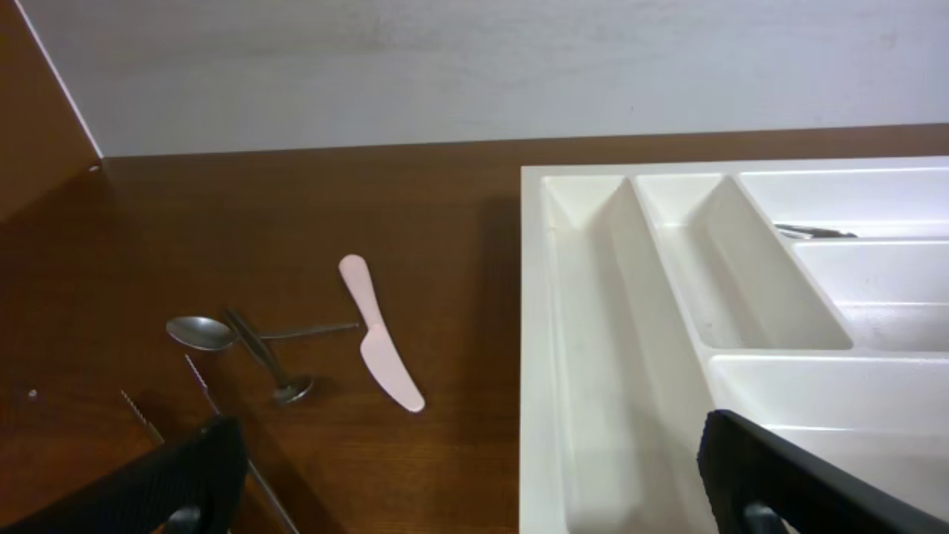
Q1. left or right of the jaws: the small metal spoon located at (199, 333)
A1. Left.

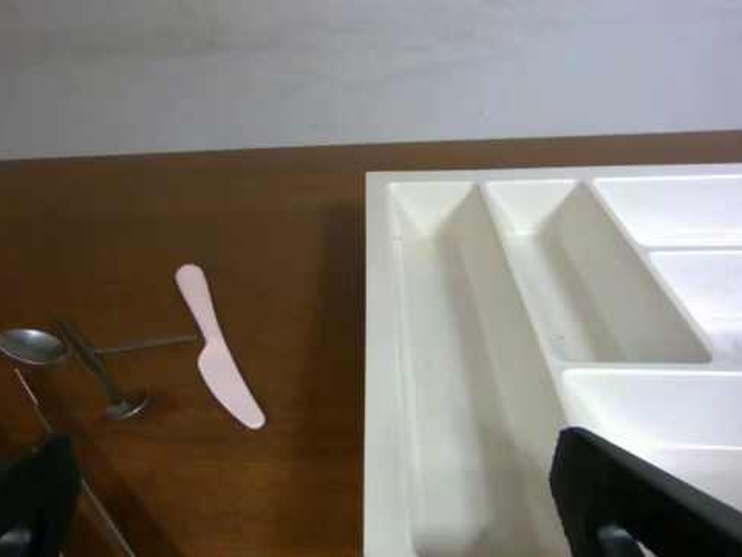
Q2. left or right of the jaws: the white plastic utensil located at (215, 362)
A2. Left.

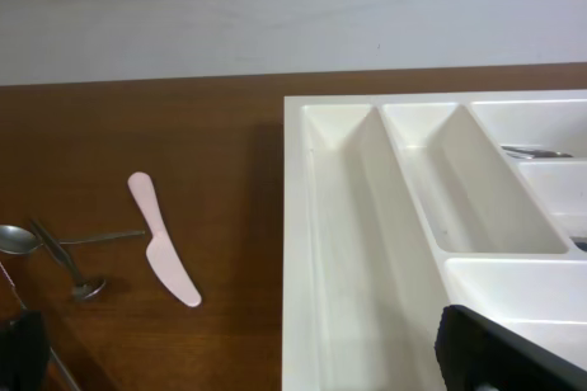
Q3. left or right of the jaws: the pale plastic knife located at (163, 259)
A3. Left.

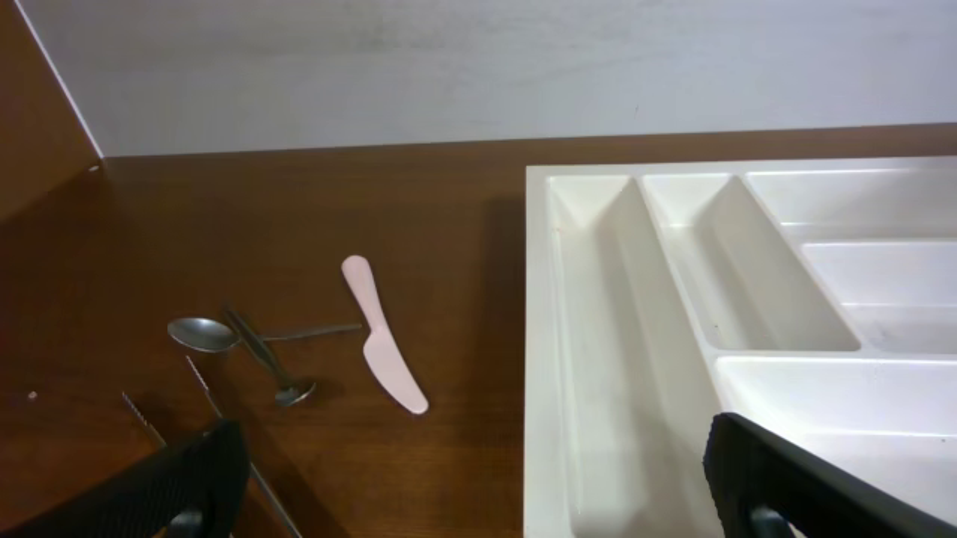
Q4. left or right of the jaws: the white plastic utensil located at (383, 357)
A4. Left.

